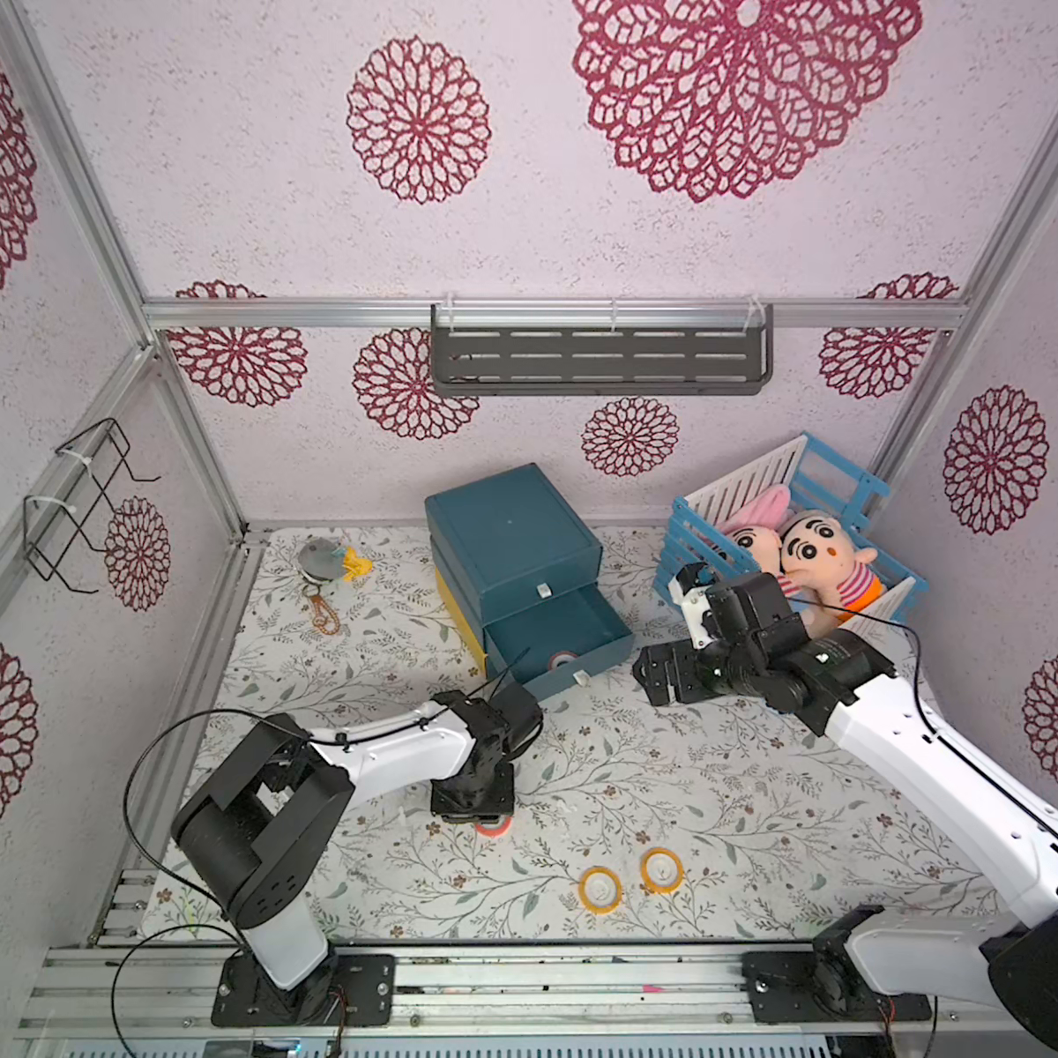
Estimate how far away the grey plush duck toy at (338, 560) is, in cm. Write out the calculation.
Actual size ~ 13.3 cm
Edges: (300, 555), (376, 566)
Size in pixels = sqrt((376 - 300)**2 + (566 - 555)**2) = 77 px
Focal length ~ 660 px
Depth = focal length * actual size / size in pixels = 660 * 13.3 / 77 = 114.0 cm
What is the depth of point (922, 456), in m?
1.108
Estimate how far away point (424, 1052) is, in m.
0.723
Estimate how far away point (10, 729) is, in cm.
72.9
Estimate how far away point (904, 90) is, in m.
0.763
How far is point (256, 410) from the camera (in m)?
1.088
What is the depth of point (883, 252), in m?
0.911
